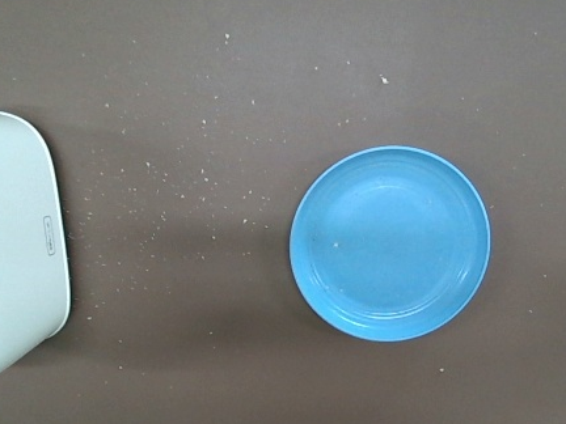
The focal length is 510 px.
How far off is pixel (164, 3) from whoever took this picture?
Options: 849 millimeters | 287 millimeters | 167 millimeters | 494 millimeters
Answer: 494 millimeters
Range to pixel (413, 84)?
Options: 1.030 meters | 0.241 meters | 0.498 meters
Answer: 0.498 meters
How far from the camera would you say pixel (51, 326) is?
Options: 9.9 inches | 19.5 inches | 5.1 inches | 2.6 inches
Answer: 19.5 inches
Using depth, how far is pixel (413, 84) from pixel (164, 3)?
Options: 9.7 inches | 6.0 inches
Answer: 9.7 inches
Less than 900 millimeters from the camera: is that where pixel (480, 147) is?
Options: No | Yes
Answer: Yes
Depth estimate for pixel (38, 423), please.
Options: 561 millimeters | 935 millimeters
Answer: 561 millimeters
